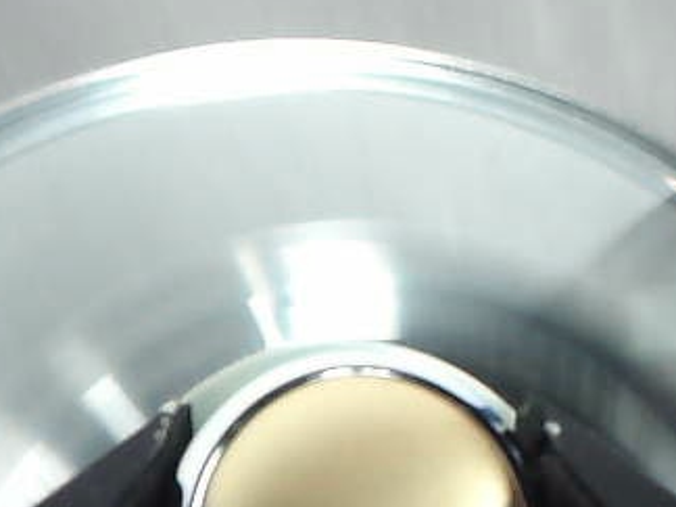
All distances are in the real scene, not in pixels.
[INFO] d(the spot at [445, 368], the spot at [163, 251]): 9.8 centimetres
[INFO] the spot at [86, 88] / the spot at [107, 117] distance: 1.2 centimetres
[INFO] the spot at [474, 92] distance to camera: 19.7 centimetres
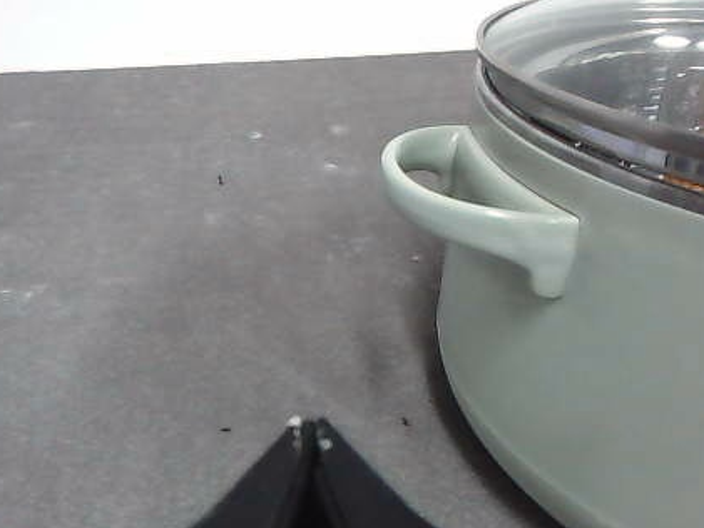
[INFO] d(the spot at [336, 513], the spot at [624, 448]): 14.2 centimetres
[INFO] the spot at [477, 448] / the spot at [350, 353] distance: 7.8 centimetres
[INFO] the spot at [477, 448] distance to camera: 29.7 centimetres
